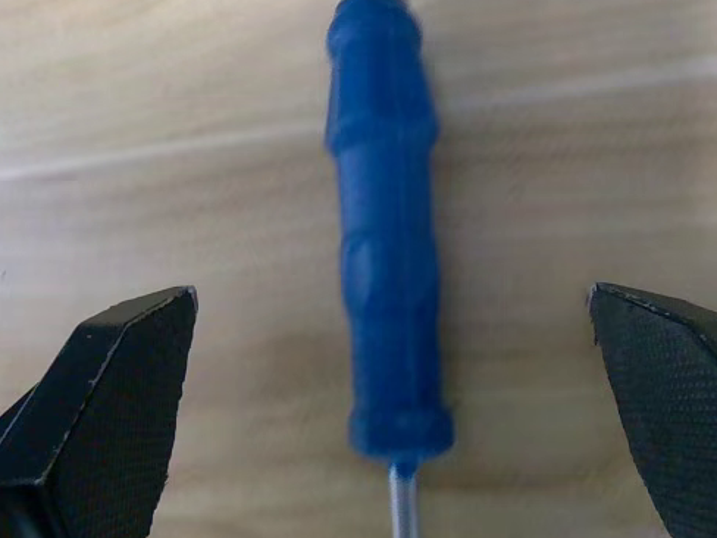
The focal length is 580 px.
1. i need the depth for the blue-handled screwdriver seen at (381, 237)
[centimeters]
Roughly 10.1 cm.
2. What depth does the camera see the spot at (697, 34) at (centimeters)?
Roughly 10.9 cm.
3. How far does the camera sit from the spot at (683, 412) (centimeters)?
Roughly 7.6 cm.
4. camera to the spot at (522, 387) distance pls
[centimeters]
Roughly 10.4 cm.
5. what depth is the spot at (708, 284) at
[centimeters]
Roughly 10.2 cm.
